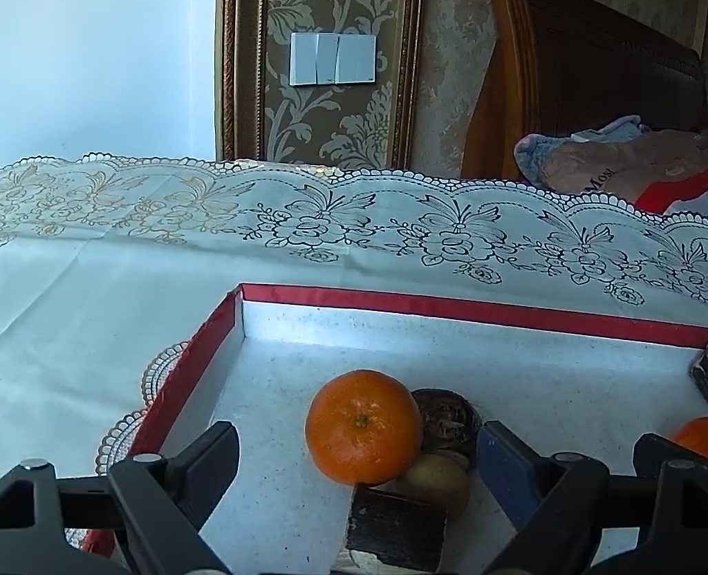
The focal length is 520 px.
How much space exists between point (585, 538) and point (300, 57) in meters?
0.842

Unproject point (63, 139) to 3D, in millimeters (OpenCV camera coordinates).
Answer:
(-444, -229, 683)

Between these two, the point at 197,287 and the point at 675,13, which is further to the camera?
the point at 675,13

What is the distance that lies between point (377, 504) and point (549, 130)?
3.870 ft

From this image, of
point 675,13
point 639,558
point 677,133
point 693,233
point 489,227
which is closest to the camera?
point 639,558

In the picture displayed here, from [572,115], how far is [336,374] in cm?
120.4

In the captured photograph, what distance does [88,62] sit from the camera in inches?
25.45

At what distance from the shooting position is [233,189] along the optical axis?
497mm

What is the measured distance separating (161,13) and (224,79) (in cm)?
14.7

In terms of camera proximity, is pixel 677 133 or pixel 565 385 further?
pixel 677 133

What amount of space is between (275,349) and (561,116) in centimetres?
114.8

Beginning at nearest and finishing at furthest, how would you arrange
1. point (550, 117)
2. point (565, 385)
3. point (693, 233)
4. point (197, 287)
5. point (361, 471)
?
point (361, 471) → point (565, 385) → point (197, 287) → point (693, 233) → point (550, 117)

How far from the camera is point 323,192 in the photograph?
1.655ft

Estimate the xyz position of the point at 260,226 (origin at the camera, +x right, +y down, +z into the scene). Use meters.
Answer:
(-0.078, -0.051, 0.428)

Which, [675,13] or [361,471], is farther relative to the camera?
[675,13]

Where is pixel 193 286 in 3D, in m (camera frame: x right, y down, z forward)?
(-0.108, -0.001, 0.337)

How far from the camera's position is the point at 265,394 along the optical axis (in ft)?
0.833

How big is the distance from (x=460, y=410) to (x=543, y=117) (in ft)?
3.553

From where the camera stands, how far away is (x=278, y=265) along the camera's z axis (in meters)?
0.365

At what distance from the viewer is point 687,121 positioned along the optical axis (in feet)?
6.278

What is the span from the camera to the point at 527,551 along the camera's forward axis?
0.065 metres

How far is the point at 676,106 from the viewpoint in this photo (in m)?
1.788

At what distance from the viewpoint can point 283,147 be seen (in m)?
0.857
